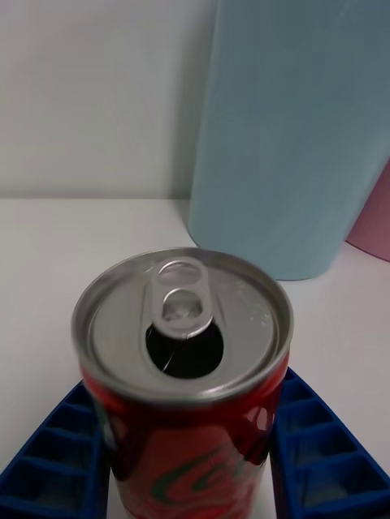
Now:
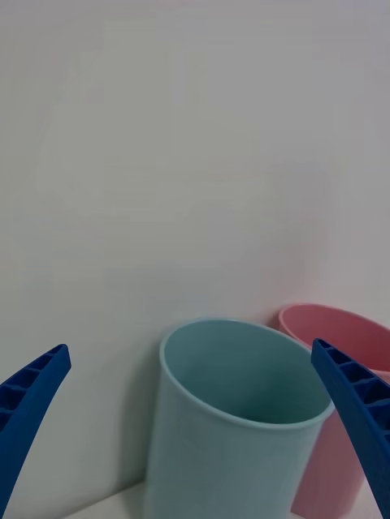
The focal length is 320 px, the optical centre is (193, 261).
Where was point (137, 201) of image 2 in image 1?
out of view
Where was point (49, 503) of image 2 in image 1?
[104, 175]
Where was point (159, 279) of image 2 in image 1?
out of view
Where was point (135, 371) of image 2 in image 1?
[201, 15]
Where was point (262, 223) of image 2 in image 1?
out of view
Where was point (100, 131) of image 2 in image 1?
out of view
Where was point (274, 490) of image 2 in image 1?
[367, 88]
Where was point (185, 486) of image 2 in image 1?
[244, 86]
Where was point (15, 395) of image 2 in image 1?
on the gripper
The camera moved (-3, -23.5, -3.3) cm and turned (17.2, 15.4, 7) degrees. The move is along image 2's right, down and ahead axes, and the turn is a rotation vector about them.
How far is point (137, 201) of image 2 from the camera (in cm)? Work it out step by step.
Same point in image 1: out of view, so can't triangulate
Depth by eye ≈ 28.4 cm
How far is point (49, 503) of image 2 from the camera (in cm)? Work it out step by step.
Same point in image 1: (104, 175)
Lens distortion: small
Without the rotation = (104, 175) rotated by (-17.2, -15.4, -7) degrees = (0, 287)
Parallax in y = 287 - 503 = -216 px
Pixels from centre = 287 - 261 = 26 px
Depth = (focal length * move down - pixels from centre * move ahead) / parallax = (320 * (-23.5) - 26 * (-3.3)) / (-216) = (-7520 - (-85.8)) / (-216) = -7434.2 / (-216) = 34.4 cm
